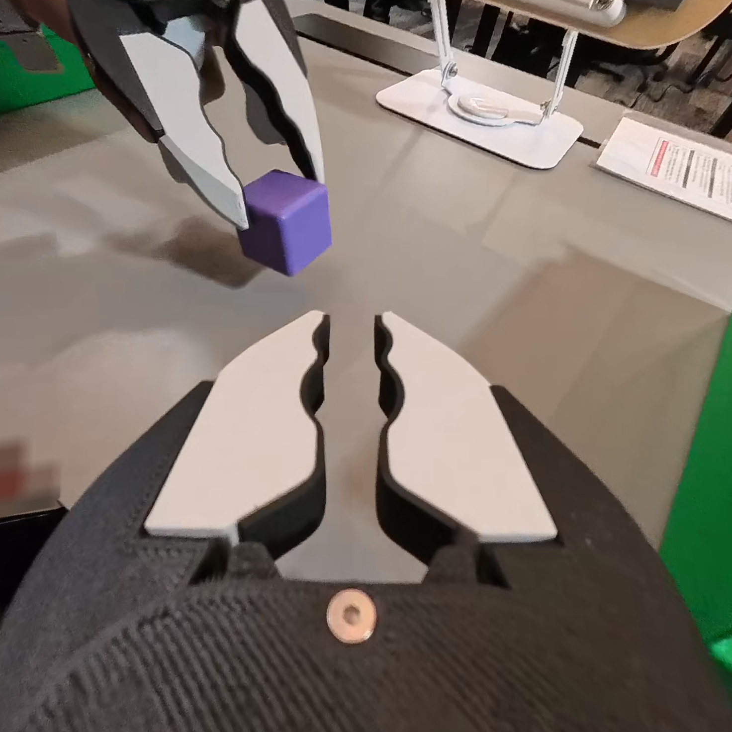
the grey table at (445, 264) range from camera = 304 millimeters.
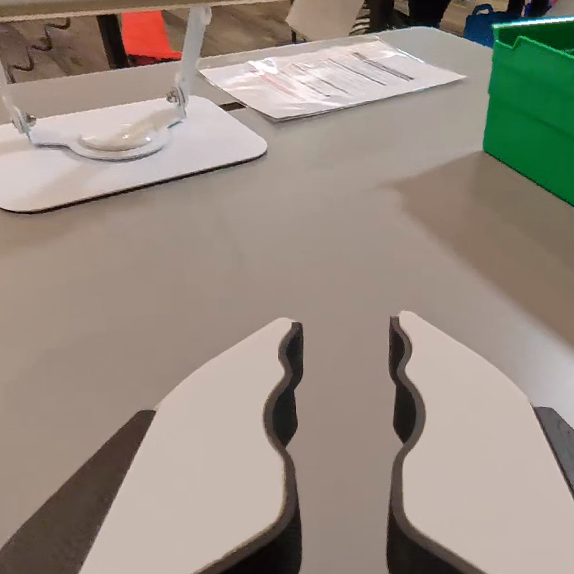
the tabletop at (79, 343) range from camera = 295 millimeters.
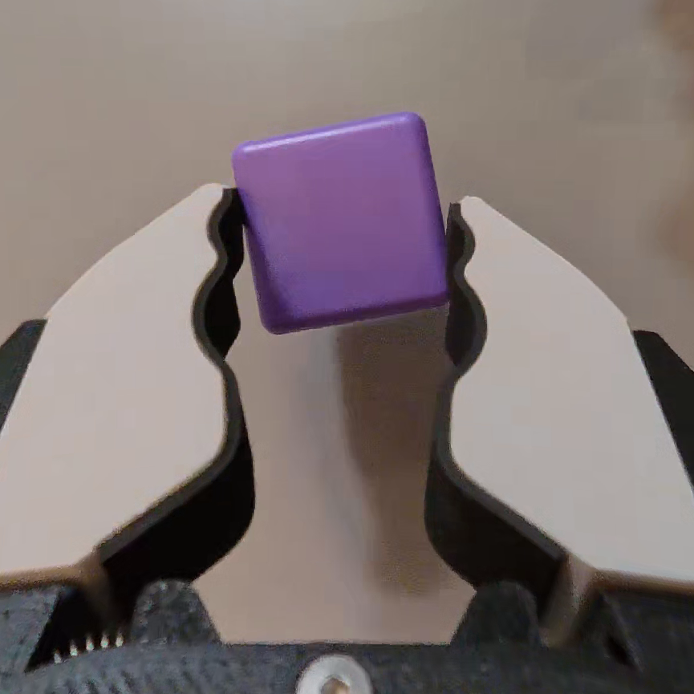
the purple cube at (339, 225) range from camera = 133 millimeters.
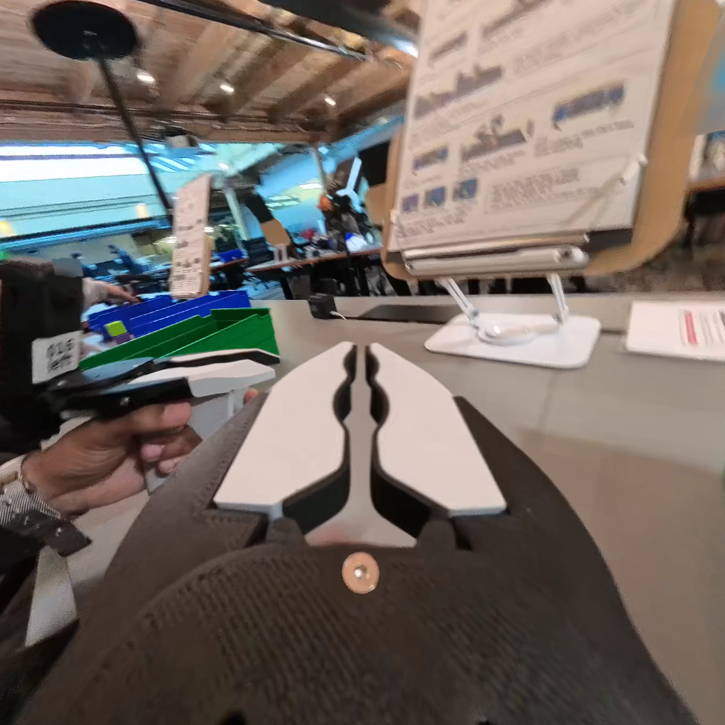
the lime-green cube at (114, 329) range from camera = 1010 millimeters.
